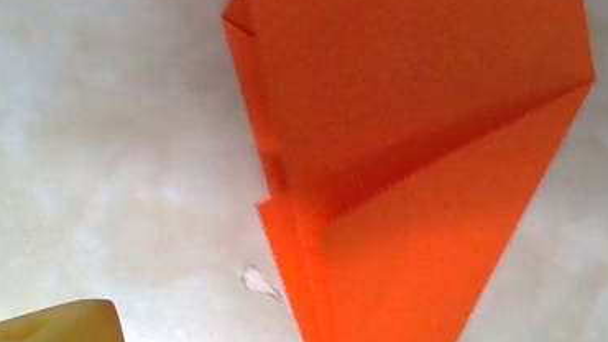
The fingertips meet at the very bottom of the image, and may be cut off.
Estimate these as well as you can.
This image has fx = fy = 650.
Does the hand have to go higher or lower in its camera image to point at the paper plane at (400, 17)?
up
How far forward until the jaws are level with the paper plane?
about 3.1 inches
